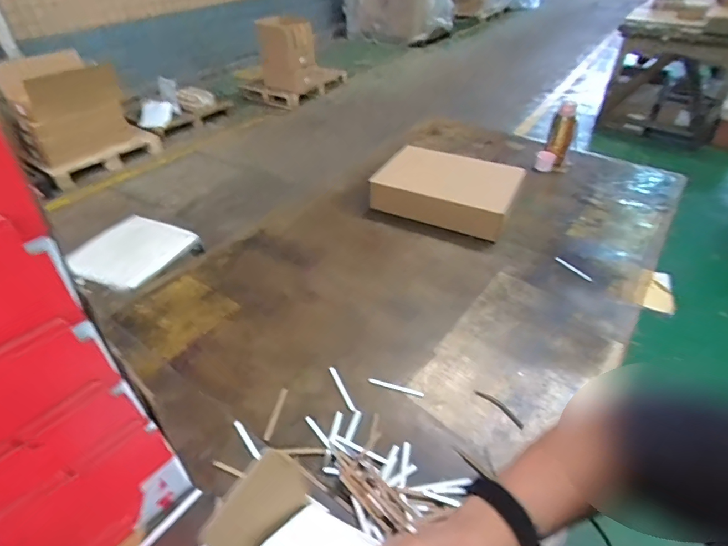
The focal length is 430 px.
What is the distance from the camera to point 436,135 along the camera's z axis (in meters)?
1.472

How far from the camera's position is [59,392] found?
1.221 feet

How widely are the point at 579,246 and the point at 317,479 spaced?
77.1 cm

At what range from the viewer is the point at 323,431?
2.193 ft

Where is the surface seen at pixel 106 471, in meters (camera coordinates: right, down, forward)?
(-0.283, 0.218, 0.467)

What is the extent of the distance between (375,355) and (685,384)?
155.2 cm

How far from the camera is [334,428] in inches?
26.29

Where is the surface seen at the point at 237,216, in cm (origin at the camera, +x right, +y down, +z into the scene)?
(-72.2, -32.4, 242.6)

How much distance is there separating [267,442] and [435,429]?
0.262 meters

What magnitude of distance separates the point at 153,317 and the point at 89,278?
62.3cm

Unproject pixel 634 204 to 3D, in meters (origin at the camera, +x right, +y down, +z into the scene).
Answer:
(0.728, -0.186, 1.147)

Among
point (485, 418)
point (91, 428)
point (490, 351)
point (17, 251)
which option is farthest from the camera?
point (490, 351)

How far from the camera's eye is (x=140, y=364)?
0.767m

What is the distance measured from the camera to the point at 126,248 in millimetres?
1355

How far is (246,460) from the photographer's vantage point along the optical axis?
0.632m

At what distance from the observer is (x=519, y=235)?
3.393ft

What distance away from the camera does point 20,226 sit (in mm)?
283

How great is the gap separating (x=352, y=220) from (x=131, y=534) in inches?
30.97

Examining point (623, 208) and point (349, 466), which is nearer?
point (349, 466)

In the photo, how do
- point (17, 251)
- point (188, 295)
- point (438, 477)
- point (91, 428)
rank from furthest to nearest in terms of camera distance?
point (188, 295)
point (438, 477)
point (91, 428)
point (17, 251)

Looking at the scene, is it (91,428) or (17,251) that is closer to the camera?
(17,251)

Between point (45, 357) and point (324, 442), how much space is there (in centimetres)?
41.3
